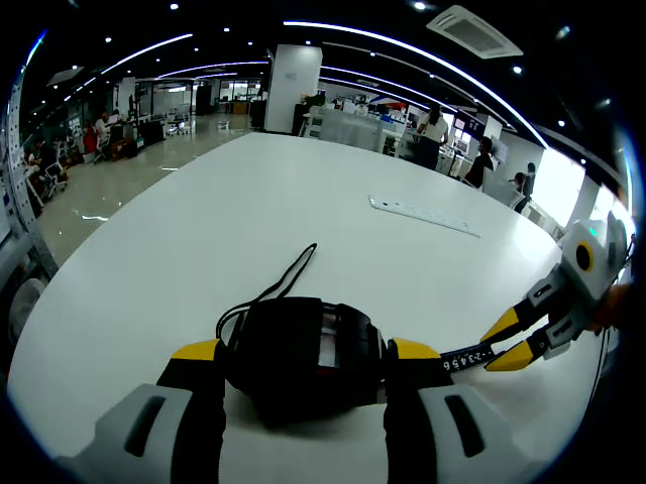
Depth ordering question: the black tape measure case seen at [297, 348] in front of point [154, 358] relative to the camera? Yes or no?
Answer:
Yes.
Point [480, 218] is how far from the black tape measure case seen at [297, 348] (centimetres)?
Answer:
About 69.0 cm.
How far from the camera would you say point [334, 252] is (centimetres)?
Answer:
Roughly 25.9 cm from the viewpoint.
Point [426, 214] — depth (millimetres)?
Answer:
About 410 mm from the camera.
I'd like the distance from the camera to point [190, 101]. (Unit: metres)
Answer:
Estimated at 4.112 m.
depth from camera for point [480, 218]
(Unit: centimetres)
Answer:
It's roughly 50.5 cm from the lens.
